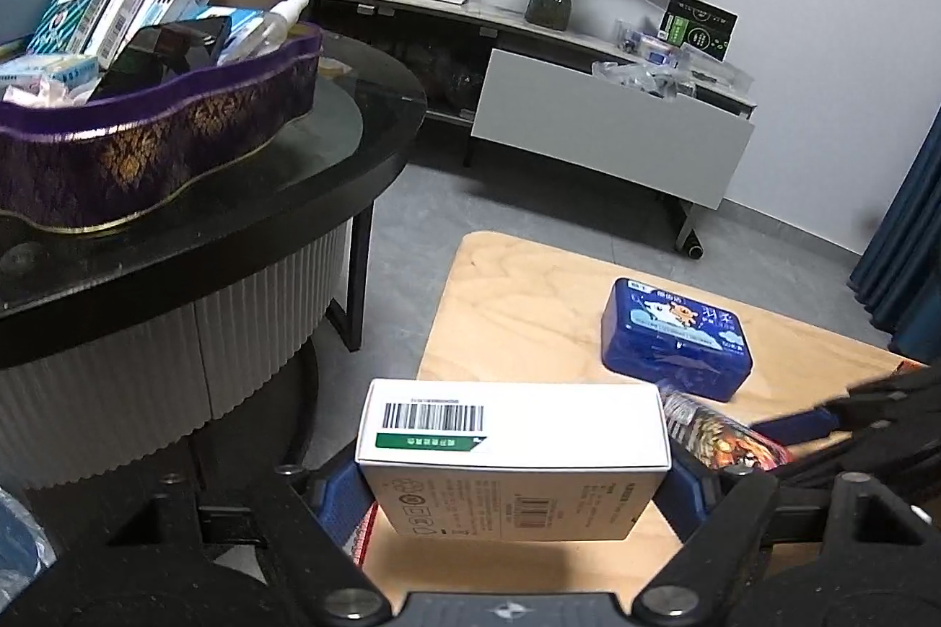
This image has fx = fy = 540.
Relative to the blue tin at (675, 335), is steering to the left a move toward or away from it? away from
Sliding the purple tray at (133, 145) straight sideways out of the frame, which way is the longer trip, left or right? right
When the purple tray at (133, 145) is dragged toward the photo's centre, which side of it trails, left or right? left
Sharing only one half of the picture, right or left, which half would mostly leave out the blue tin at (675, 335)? left
